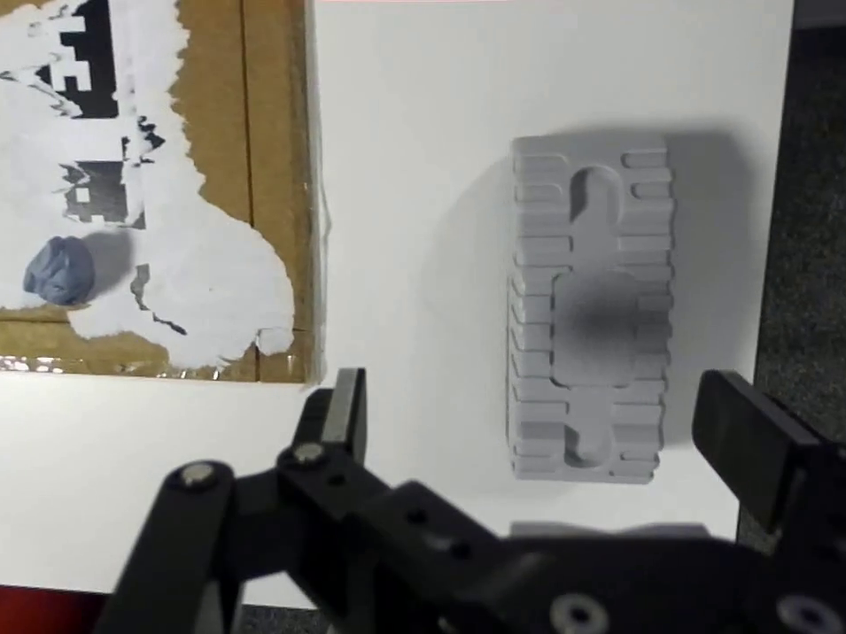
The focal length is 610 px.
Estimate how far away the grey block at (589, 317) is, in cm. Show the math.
Real size ≈ 12.9 cm
Edges: (585, 481), (595, 134)
Apparent size = √((595 − 585)² + (481 − 134)²) = 347 px
Distance from the camera = focal length × real size / apparent size = 610 × 12.9 / 347 = 22.7 cm
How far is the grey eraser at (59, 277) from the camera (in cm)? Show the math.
Real size ≈ 3.2 cm
Edges: (48, 301), (78, 238)
Apparent size = √((78 − 48)² + (301 − 238)²) = 70 px
Distance from the camera = focal length × real size / apparent size = 610 × 3.2 / 70 = 27.9 cm
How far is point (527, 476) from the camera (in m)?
0.24
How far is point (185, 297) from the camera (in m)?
0.28
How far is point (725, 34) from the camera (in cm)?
23.9
